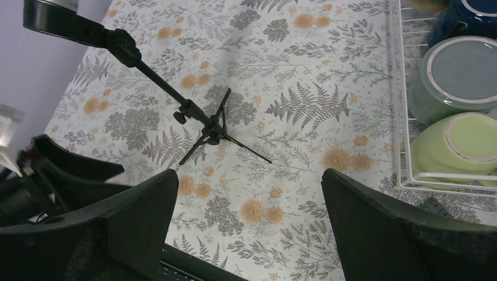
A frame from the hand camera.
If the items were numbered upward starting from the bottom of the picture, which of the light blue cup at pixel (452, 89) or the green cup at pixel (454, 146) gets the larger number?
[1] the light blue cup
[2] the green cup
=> [1] the light blue cup
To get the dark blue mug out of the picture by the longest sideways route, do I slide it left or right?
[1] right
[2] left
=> [2] left
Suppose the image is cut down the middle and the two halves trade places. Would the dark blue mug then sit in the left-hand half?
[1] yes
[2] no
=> [1] yes
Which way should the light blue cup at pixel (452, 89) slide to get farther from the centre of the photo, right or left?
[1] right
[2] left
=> [1] right
